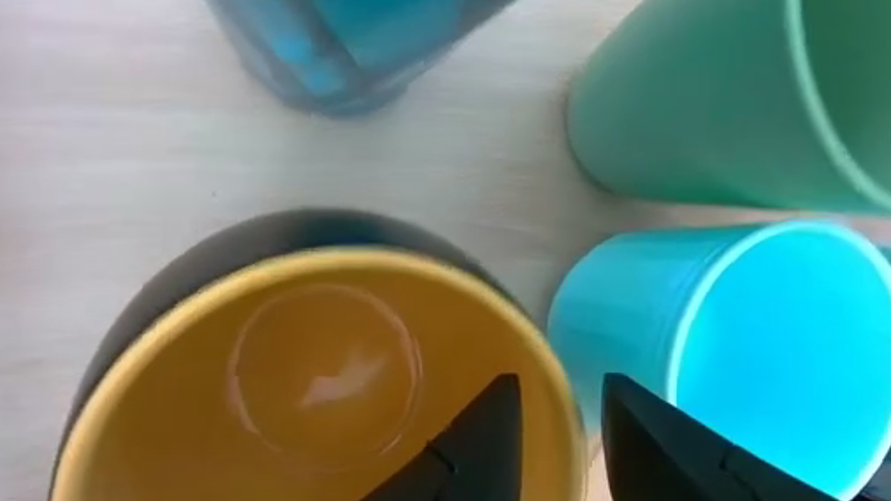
If the camera pans left, will the green cup drift toward the middle of the frame?

No.

For which would a laser rangefinder at the camera measure a shorter light flight time: the green cup or the light-blue mug?

The green cup.

Would it be incorrect to say the green cup sits farther from the lens than the light-blue mug?

Yes.

Which side of the photo is the light-blue mug on, right or left?

Right.

